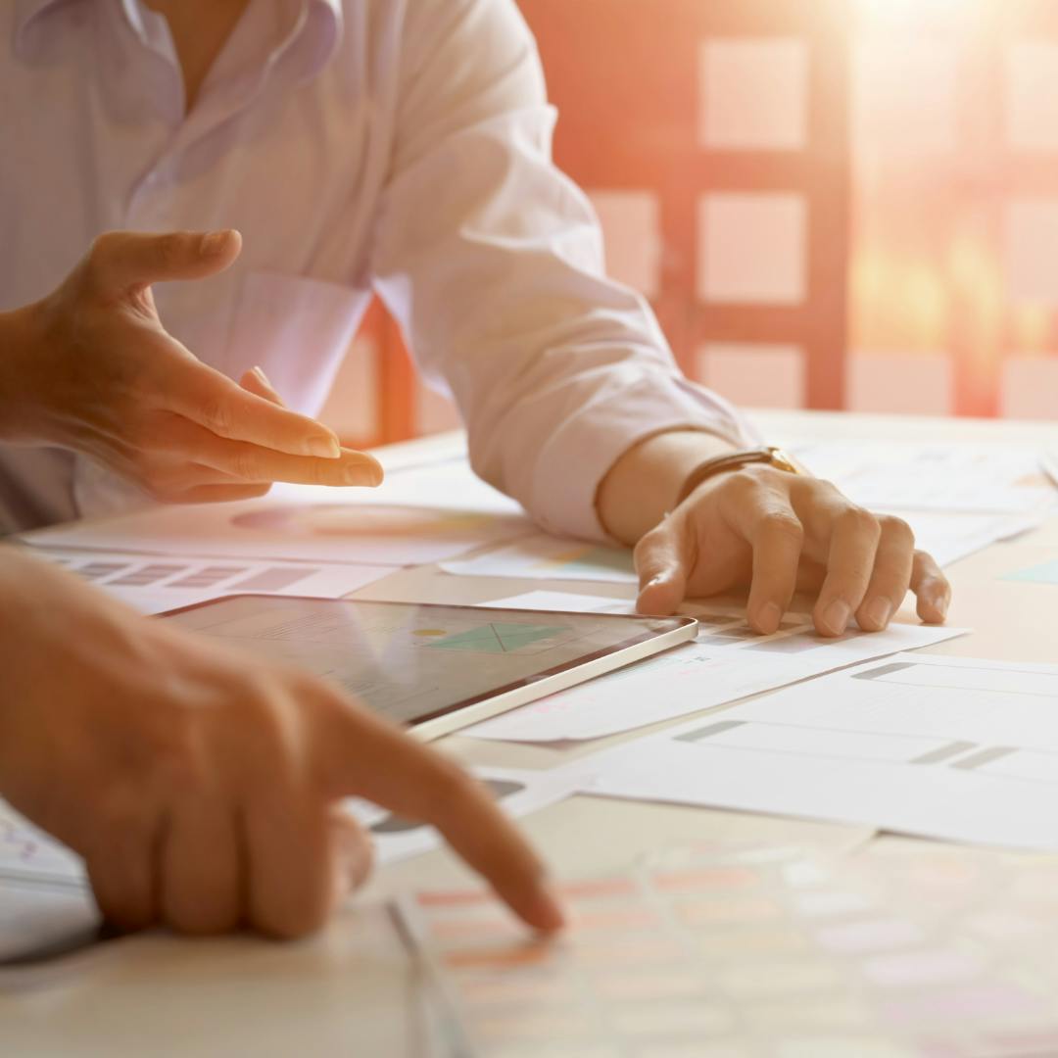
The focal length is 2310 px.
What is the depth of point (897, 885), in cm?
68.8
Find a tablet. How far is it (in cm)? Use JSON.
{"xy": [432, 649], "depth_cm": 89.1}
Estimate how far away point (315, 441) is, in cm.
100.7
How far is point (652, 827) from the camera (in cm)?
73.0
